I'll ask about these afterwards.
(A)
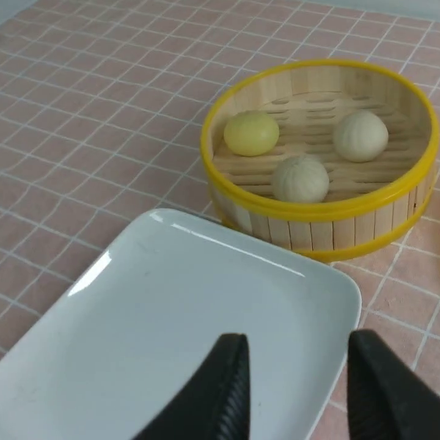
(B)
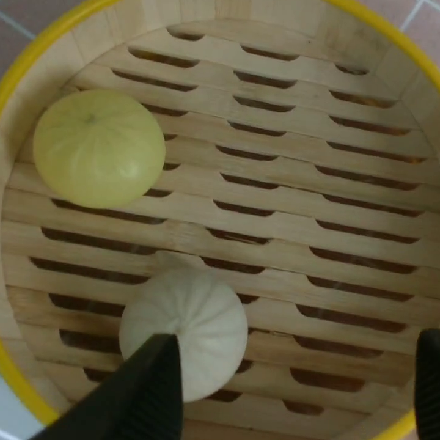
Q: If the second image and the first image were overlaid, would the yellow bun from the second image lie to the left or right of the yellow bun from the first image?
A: left
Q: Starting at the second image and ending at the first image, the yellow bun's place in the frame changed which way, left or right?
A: right
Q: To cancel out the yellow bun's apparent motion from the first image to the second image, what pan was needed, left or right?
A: left
